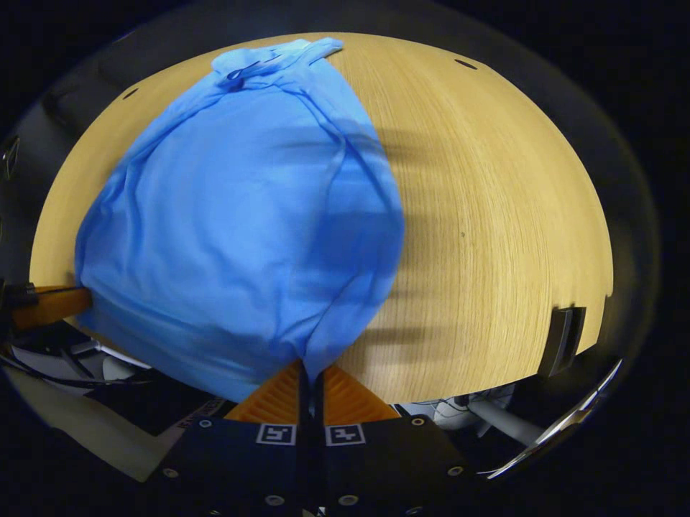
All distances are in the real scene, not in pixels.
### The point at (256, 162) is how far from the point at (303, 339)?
14.5 cm.

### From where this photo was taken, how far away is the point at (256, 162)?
15.0 cm.

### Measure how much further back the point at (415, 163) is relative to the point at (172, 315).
3.7 cm.

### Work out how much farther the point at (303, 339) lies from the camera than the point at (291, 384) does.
2.4 cm.

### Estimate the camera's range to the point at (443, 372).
13.4 cm.

